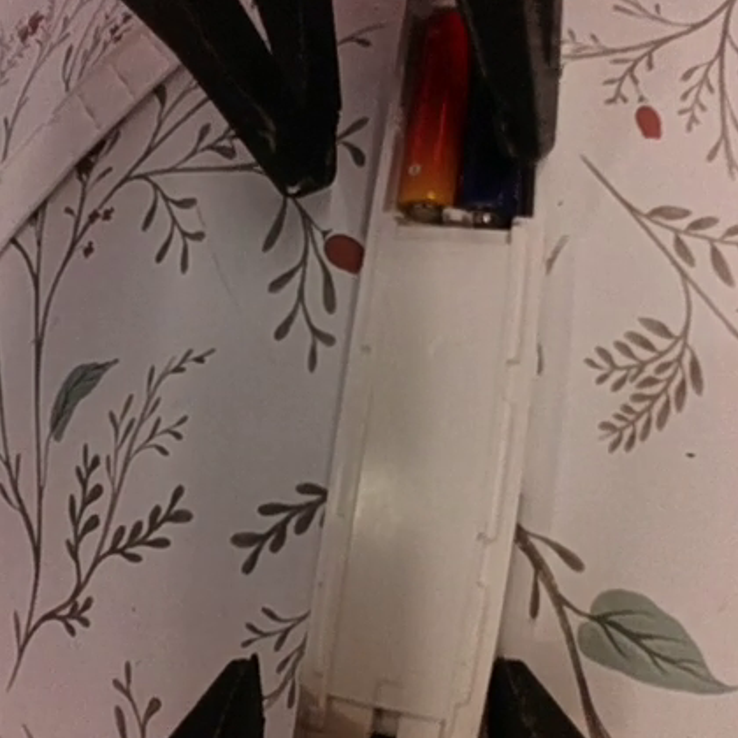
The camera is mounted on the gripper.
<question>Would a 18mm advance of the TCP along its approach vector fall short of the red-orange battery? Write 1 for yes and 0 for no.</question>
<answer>1</answer>
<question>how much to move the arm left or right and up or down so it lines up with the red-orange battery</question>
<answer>Right 11mm and up 91mm</answer>
